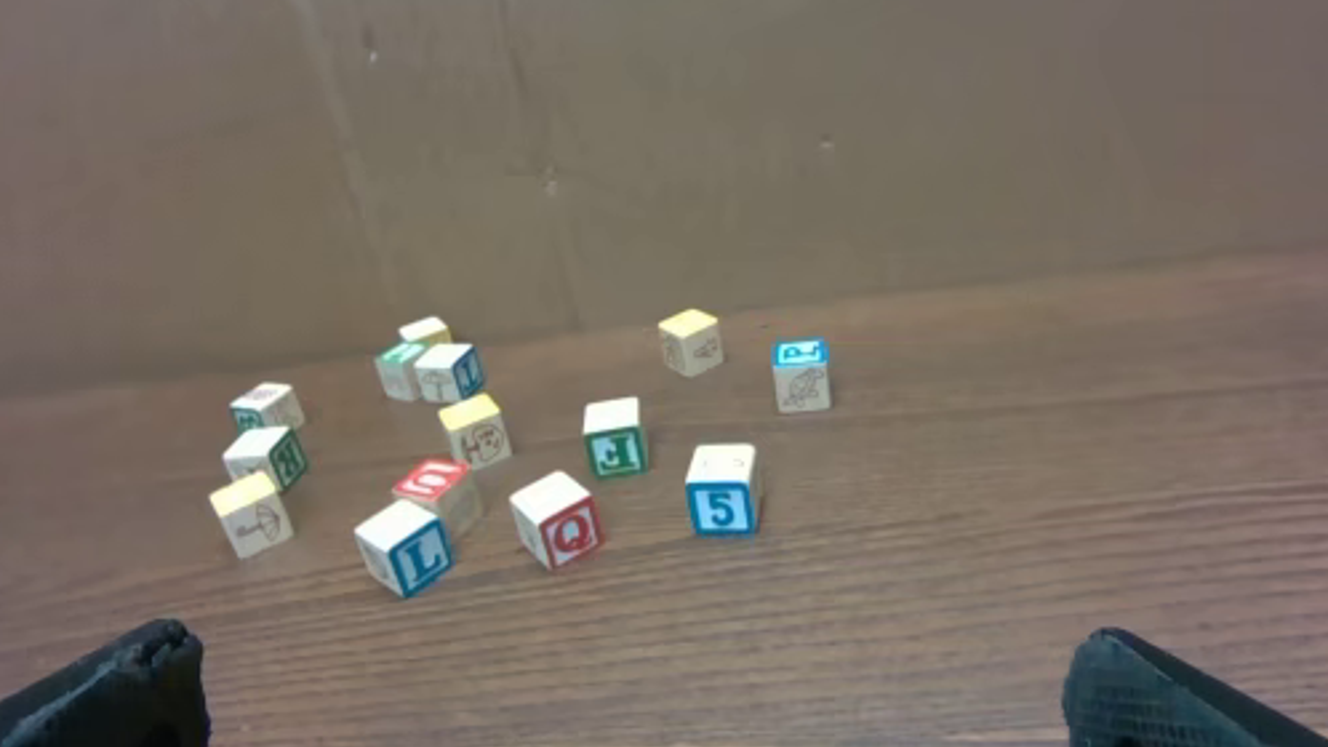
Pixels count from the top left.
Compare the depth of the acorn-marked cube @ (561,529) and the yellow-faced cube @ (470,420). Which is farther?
the yellow-faced cube
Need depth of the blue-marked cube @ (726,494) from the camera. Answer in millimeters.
395 millimeters
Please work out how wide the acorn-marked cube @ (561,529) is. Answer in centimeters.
3.7 centimeters
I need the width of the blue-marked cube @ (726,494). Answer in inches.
1.3 inches
